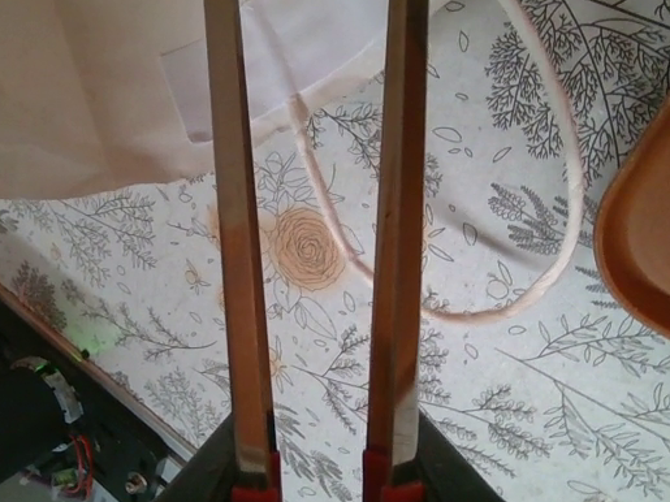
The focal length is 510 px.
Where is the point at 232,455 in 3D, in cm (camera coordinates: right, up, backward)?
(-1.5, -2.9, -7.0)

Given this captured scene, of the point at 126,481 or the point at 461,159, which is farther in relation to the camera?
the point at 126,481

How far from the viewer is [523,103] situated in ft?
0.580

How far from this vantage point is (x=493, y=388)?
20.8 centimetres

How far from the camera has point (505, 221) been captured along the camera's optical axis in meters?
0.190

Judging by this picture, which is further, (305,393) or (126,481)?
(126,481)

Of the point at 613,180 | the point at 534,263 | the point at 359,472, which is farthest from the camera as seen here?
the point at 359,472

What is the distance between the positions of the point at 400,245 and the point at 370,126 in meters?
0.141

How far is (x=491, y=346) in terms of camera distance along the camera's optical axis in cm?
20.4

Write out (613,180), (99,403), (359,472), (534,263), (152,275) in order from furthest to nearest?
1. (99,403)
2. (152,275)
3. (359,472)
4. (534,263)
5. (613,180)

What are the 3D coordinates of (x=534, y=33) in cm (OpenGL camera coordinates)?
(6.5, 7.1, -16.9)

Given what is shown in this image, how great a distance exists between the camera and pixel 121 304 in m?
0.304

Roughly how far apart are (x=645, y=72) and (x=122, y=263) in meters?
0.266

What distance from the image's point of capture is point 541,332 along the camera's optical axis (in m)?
0.194

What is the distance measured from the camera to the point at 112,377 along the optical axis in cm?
32.9

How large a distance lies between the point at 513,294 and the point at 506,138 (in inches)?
2.30

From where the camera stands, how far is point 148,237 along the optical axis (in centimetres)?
27.7

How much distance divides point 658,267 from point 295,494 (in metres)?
0.213

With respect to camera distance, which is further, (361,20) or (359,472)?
(359,472)

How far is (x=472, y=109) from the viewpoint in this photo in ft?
0.606

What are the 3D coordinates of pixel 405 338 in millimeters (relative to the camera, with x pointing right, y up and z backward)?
(10, -13, -72)

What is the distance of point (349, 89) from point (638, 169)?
104mm

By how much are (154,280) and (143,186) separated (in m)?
0.054
